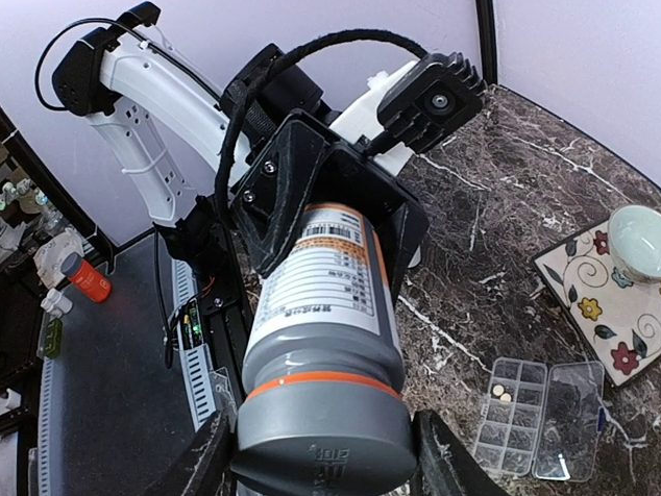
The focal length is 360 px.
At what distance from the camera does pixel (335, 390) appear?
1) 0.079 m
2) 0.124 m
1) 0.079 m

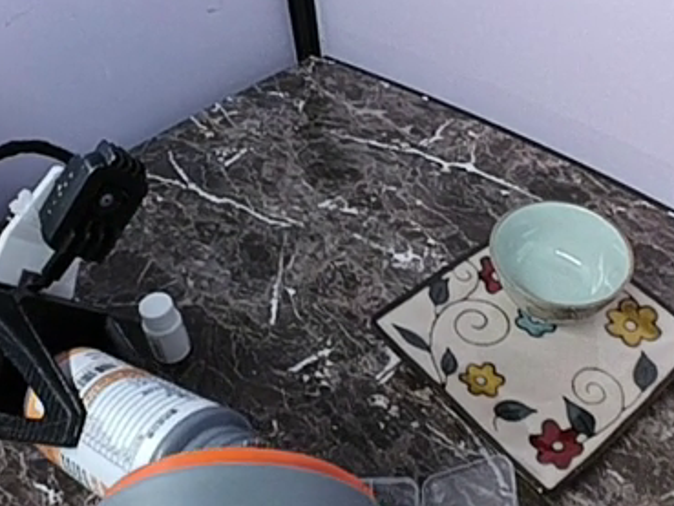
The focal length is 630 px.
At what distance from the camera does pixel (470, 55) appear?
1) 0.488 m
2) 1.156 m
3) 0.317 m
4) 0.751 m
4) 0.751 m

